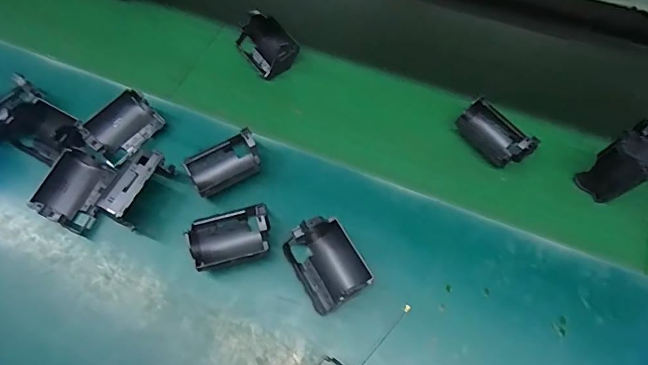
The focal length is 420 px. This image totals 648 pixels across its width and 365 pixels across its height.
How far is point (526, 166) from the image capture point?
1.403ft

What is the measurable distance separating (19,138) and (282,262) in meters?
0.312

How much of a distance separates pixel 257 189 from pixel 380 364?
0.616 ft

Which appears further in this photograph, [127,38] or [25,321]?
[127,38]

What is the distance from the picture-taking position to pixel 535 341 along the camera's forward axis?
1.120ft

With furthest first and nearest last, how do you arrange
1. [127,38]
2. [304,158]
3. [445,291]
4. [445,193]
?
1. [127,38]
2. [445,193]
3. [304,158]
4. [445,291]

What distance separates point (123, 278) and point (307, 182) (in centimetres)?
18.7

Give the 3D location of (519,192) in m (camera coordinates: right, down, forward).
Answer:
(0.193, 0.010, 0.420)

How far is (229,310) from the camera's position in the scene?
0.351 metres

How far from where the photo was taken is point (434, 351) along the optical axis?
335 millimetres

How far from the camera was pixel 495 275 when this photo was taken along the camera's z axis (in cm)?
35.7

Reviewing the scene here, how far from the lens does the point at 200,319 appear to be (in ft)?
1.146

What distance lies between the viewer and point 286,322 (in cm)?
34.9

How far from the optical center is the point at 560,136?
453mm

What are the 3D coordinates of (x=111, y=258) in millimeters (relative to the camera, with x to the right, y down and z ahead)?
(-197, 71, 375)

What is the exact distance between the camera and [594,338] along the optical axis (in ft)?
1.119

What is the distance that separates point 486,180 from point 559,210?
0.234 ft

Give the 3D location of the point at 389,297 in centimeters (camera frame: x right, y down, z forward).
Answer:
(5.5, 9.7, 35.3)

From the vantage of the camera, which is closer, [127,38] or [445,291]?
[445,291]

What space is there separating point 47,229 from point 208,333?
193 mm

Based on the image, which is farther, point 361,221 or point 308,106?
point 308,106

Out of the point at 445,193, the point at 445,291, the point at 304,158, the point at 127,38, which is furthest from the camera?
the point at 127,38

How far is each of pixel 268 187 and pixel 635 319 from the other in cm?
32.6
